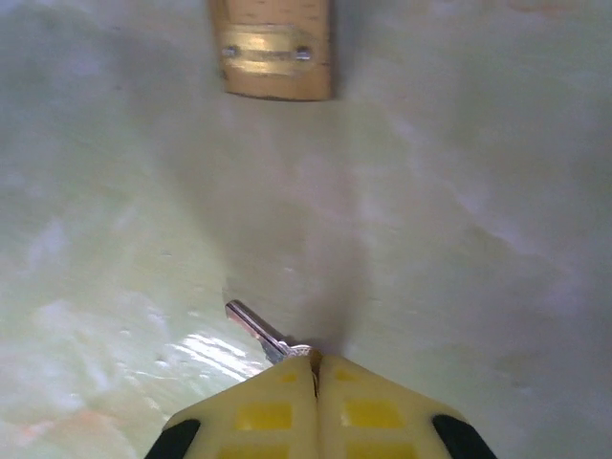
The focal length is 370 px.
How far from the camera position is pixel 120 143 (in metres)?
0.114

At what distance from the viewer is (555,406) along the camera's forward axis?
0.086 metres

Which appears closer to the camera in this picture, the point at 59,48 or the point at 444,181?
the point at 444,181

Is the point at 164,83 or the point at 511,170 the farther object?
the point at 164,83

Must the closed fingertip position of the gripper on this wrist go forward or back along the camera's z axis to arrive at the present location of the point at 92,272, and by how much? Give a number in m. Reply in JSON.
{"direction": "forward", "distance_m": 0.021}

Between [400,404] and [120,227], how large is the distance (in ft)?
0.302

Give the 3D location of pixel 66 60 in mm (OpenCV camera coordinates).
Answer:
(-79, -55, 120)

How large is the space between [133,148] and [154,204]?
19 millimetres

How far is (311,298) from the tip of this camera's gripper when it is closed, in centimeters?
1.9

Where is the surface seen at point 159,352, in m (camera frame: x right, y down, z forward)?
(-0.043, 0.035, 0.107)

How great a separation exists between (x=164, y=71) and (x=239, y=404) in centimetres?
9.6

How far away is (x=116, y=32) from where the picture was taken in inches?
4.59

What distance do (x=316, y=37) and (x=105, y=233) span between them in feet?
0.273

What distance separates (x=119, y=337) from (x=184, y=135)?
63mm

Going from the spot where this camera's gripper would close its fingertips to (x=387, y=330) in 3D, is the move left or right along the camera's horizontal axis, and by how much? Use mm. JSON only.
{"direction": "right", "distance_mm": 18}

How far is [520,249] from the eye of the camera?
8.9cm

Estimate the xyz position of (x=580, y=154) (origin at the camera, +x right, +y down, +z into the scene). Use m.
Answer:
(0.065, -0.018, 0.087)

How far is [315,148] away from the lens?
0.101 meters

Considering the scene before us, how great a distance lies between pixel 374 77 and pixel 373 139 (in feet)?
0.054

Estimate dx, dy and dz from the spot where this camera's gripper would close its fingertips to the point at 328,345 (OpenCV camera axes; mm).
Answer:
(3, -6, 4)

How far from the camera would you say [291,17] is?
80 mm

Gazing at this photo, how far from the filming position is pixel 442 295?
0.092m

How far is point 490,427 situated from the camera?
88 mm

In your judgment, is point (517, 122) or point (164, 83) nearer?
point (517, 122)

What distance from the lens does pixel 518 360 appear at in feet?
0.288
